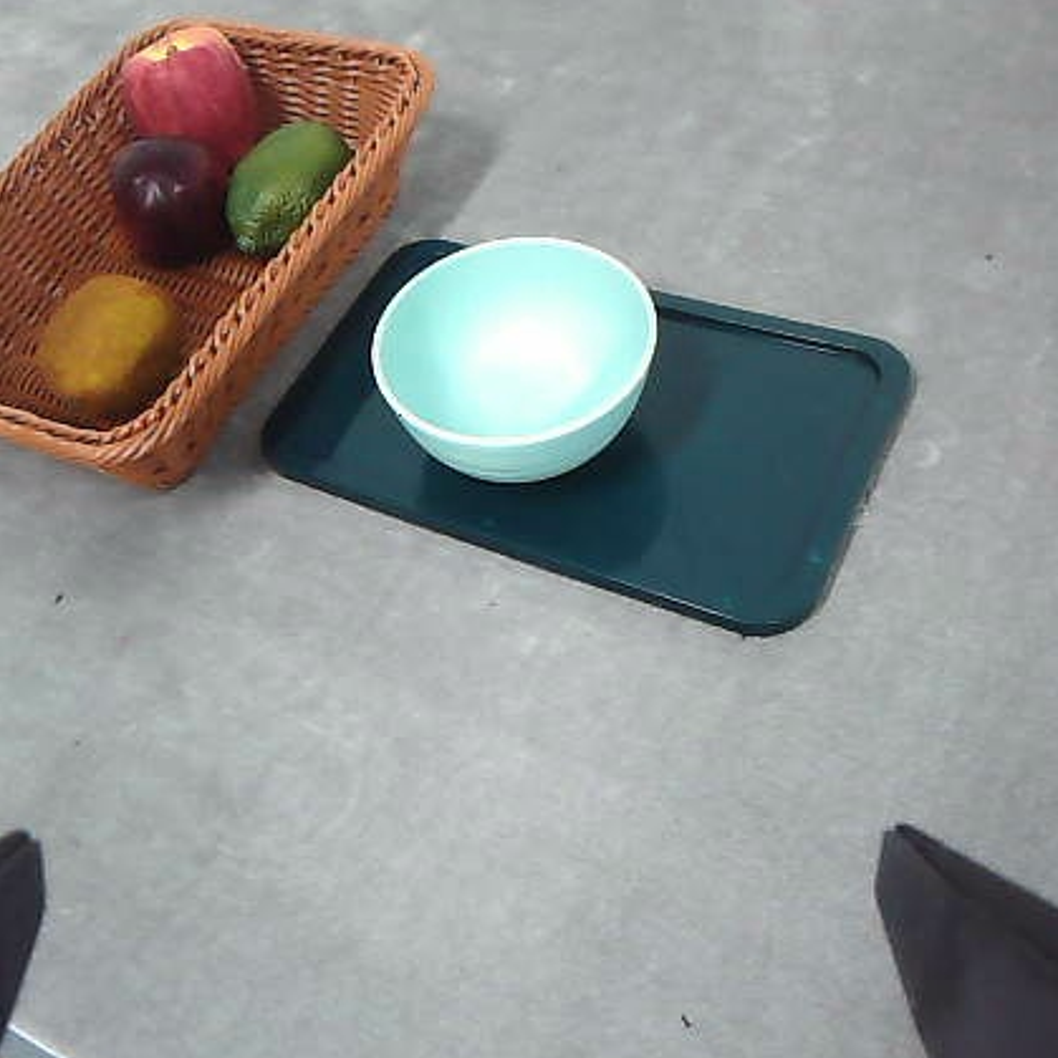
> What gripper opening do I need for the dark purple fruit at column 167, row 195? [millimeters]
53mm
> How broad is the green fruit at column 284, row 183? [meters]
0.043m
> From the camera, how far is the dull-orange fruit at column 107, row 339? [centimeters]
52.2cm
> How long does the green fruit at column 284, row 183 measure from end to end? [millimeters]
72mm
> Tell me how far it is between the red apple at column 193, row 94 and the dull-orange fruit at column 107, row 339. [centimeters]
15.8cm
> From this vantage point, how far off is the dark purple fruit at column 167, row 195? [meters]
0.565m
